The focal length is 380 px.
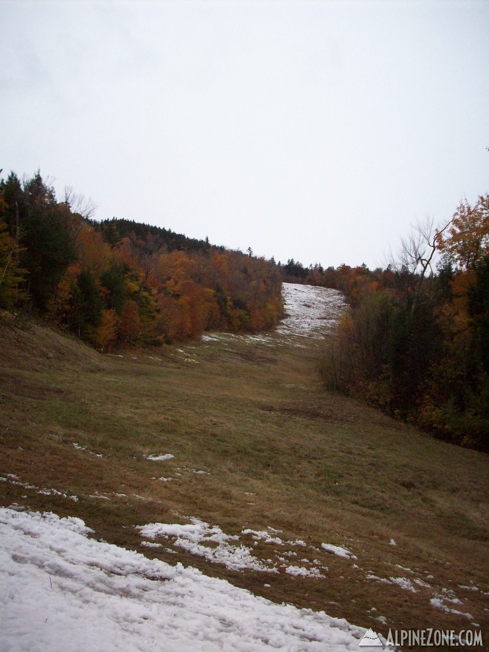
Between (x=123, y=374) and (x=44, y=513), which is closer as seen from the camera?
(x=44, y=513)

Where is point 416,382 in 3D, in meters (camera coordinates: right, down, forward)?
(12.83, 4.26, 28.59)

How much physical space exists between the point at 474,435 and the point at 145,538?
23.3m

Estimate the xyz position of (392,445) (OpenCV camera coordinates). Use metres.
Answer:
(7.98, 6.44, 20.62)

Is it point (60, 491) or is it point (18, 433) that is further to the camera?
point (18, 433)

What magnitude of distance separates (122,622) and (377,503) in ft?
34.5

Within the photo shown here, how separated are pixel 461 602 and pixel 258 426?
12.8m

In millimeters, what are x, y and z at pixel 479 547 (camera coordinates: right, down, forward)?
(6358, 5980, 10336)

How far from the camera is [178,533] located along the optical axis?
22.5 feet

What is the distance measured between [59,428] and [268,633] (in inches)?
393

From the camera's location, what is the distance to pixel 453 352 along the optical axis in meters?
26.6

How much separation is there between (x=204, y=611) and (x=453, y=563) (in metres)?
6.79

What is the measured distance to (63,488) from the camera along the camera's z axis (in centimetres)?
770

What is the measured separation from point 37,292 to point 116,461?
28538 mm

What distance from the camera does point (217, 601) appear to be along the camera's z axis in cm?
487

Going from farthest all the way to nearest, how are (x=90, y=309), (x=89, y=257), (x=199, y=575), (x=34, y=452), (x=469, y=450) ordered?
1. (x=89, y=257)
2. (x=90, y=309)
3. (x=469, y=450)
4. (x=34, y=452)
5. (x=199, y=575)

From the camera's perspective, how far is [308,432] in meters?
20.1

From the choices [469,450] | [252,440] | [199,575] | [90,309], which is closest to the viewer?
[199,575]

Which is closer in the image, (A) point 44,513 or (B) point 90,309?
(A) point 44,513

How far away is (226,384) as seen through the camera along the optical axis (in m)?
33.9

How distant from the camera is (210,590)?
513 cm

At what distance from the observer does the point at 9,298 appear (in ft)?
96.7

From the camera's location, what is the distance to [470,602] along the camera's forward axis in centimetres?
644
